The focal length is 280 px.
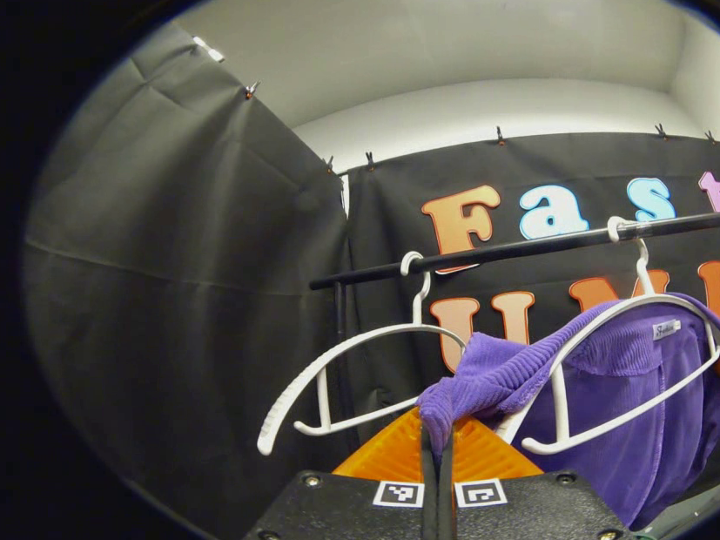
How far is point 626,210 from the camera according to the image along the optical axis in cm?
58.7

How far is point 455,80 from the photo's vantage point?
149.5cm

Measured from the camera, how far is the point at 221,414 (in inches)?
15.80

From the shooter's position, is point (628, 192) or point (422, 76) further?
point (422, 76)

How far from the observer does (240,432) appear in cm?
42.0

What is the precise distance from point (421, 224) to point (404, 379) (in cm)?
61.4

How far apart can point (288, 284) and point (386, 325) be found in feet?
1.29

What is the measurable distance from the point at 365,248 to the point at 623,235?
2.732 ft

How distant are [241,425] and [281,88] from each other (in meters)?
2.10

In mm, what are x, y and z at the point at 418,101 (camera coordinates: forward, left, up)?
(1582, -310, 1335)

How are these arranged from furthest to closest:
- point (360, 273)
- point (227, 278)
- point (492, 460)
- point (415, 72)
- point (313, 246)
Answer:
point (415, 72) > point (313, 246) > point (227, 278) > point (360, 273) > point (492, 460)

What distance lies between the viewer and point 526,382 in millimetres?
113

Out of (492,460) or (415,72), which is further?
(415,72)

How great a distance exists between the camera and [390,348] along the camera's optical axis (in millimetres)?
927

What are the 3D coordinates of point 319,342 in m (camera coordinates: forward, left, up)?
(0.738, 0.120, -0.221)

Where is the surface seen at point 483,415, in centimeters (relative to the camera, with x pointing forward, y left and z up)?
(11.1, -5.7, -8.4)

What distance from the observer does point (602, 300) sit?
567mm

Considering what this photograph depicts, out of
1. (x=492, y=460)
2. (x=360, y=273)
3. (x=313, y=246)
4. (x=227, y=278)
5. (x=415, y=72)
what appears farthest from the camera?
(x=415, y=72)

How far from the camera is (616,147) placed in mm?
625

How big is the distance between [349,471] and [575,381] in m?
0.16

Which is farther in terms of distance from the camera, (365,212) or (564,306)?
(365,212)

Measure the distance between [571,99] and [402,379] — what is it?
7.028 feet

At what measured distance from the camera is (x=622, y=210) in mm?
594
